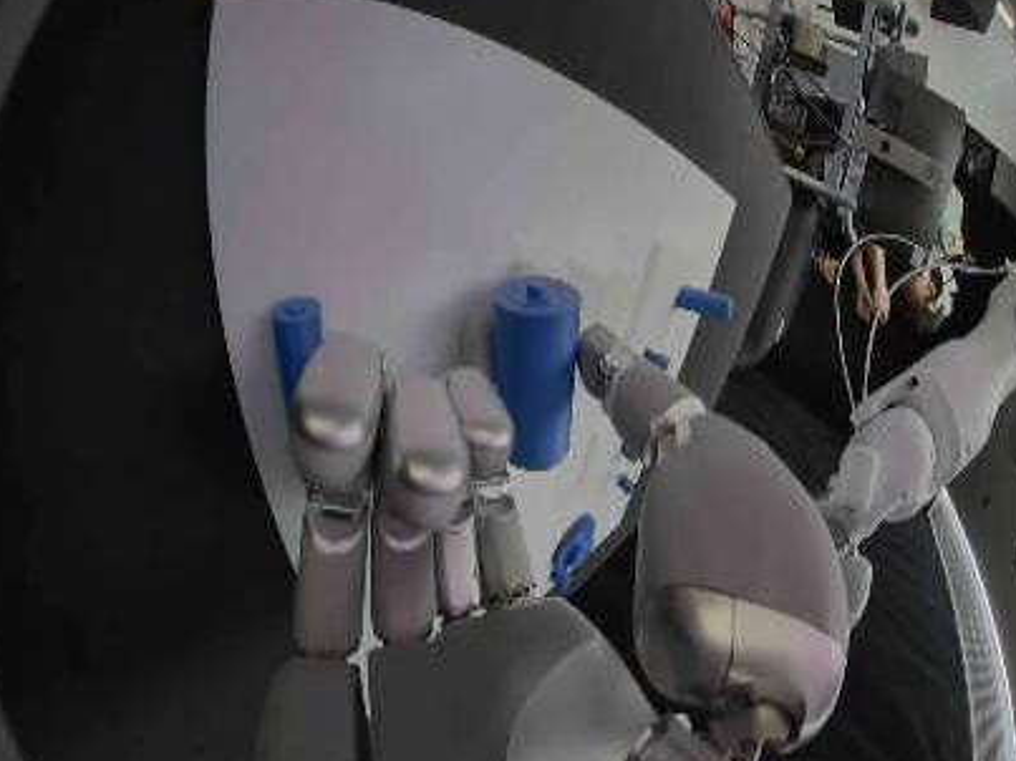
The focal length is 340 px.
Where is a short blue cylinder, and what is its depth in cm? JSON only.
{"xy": [535, 321], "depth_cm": 12.8}
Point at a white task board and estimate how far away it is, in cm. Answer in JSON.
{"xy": [389, 167], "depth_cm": 9.4}
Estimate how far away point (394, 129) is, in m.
0.090
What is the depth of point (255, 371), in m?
0.090
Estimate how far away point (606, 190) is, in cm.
16.8
